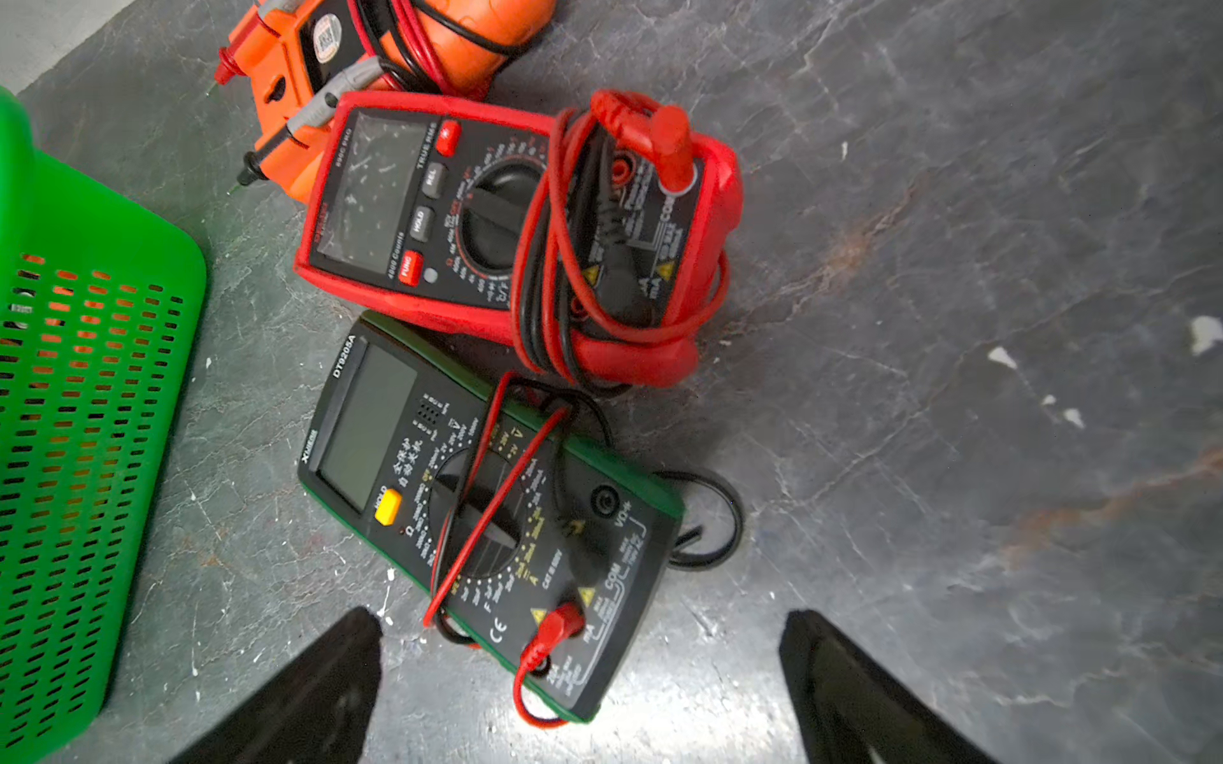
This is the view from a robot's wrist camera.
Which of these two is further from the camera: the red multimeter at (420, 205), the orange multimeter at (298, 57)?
orange multimeter

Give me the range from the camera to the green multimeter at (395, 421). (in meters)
0.180

